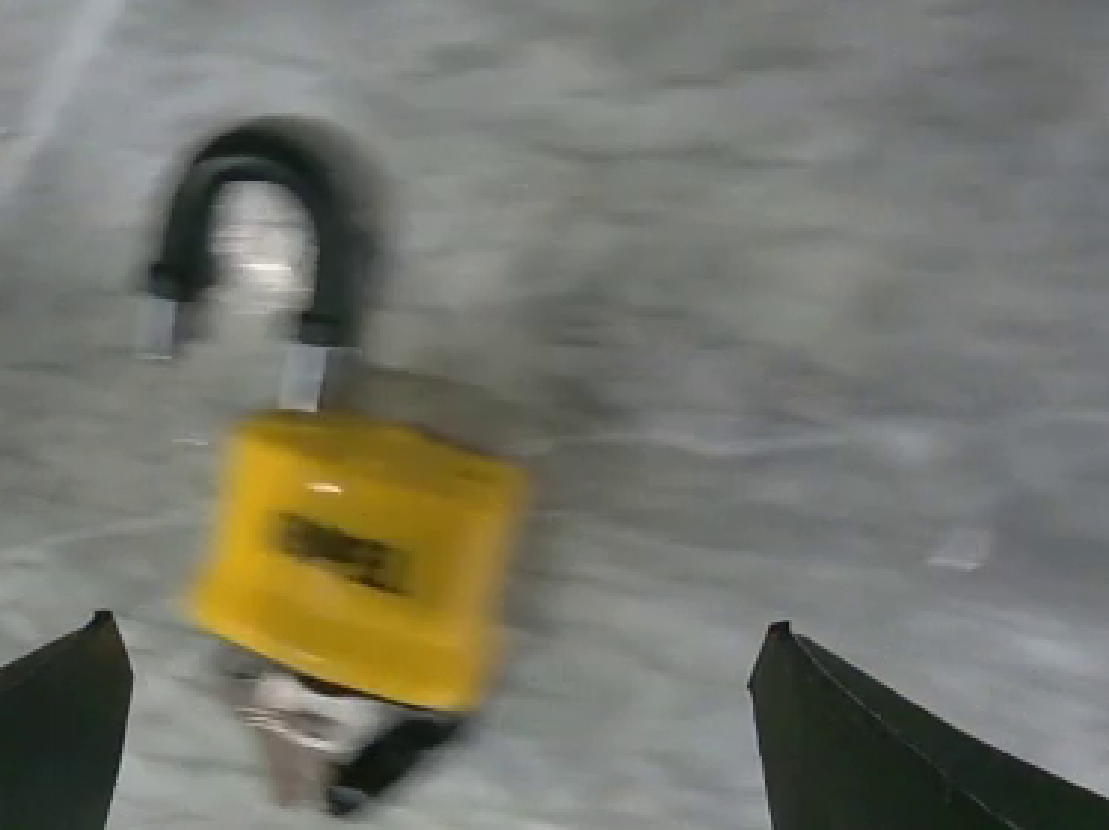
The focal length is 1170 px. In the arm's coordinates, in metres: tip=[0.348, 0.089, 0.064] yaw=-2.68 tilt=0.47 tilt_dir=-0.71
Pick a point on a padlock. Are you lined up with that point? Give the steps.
Padlock: pixel (348, 591)
Going straight down, the gripper lands at: (480, 556)
Error right in the picture ≈ -0.019 m
Error up in the picture ≈ -0.006 m
Picture right, in the arm's axes = (cos(yaw), sin(yaw)) = (cos(-2.68), sin(-2.68)) = (-0.895, -0.445)
Picture up, in the arm's axes = (-sin(yaw), cos(yaw)) = (0.445, -0.895)
Move = error right × picture right + error up × picture up = -0.019 × (-0.895, -0.445) + (-0.006) × (0.445, -0.895) = (0.014, 0.014) m
Target = tip + move = (0.348, 0.089) + (0.014, 0.014) = (0.362, 0.103) m
Distance to move = √(0.014² + 0.014²) = 0.01980 m
Lined up (within 0.02 m)? 0.01980 < 0.02, so yes
